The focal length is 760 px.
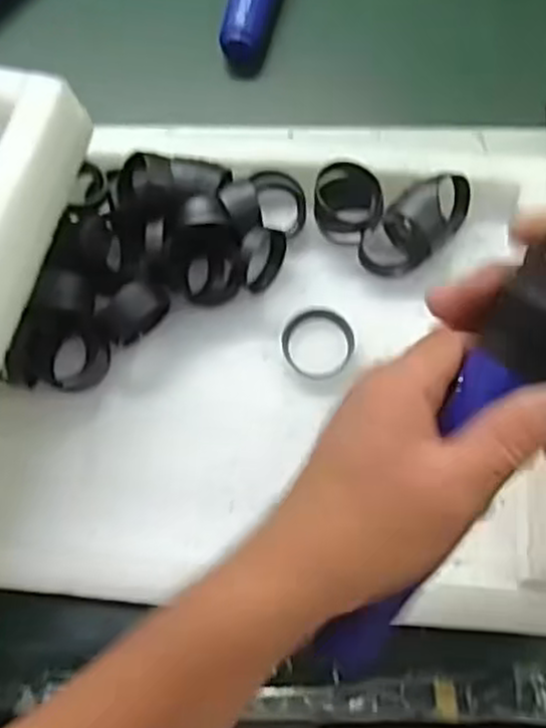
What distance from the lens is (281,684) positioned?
426 mm

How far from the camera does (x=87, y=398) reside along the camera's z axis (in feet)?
1.532

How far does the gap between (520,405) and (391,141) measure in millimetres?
325

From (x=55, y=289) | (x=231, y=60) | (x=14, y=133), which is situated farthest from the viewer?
(x=231, y=60)

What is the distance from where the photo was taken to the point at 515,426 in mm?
270

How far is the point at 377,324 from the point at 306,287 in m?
0.052

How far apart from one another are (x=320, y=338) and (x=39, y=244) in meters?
0.171

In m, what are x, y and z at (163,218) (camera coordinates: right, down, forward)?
(-0.066, -0.088, 0.464)

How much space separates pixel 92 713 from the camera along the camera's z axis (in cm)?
28.0

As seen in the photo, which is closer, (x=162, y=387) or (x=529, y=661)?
(x=529, y=661)

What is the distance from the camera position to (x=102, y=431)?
0.462 meters

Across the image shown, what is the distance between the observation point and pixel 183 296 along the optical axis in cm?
48.6

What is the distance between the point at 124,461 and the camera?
1.499 ft

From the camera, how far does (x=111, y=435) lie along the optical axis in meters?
0.462

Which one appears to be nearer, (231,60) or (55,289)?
(55,289)

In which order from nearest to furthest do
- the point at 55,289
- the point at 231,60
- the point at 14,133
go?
the point at 14,133
the point at 55,289
the point at 231,60

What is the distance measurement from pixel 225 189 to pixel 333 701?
30.3 centimetres

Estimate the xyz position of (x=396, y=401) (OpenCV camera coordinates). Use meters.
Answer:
(0.046, 0.013, 0.279)

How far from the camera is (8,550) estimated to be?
431mm

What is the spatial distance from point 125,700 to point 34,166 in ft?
0.844

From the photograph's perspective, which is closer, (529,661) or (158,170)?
(529,661)

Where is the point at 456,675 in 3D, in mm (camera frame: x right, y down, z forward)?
(101, 170, 417)

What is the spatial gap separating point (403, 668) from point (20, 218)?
316mm
